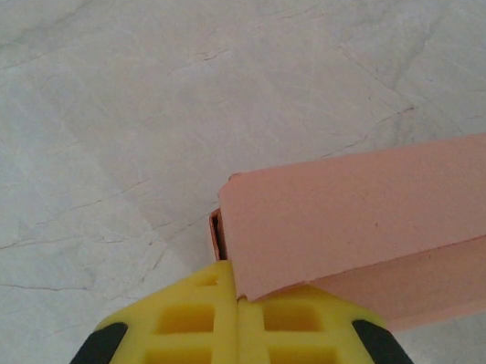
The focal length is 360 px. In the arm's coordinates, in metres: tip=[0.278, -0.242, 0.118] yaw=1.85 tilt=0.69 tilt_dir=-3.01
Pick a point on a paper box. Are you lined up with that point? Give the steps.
Paper box: pixel (377, 220)
Spot straight below the gripper: (213, 257)
Offset right in the picture ~ 0.028 m
Offset up in the picture ~ 0.016 m
Picture right, in the arm's axes = (cos(yaw), sin(yaw)) = (cos(1.85), sin(1.85)) = (-0.276, 0.961)
Picture up, in the arm's axes = (-sin(yaw), cos(yaw)) = (-0.961, -0.276)
Move = offset right * picture right + offset up * picture up = 0.028 * (-0.276, 0.961) + 0.016 * (-0.961, -0.276) = (-0.023, 0.022) m
Goal = tip + move = (0.278, -0.242) + (-0.023, 0.022) = (0.255, -0.220) m
Length of the move = sqrt((-0.023)**2 + 0.022**2) = 0.032 m
Lined up (within 0.02 m)? 0.032 >= 0.02, so no
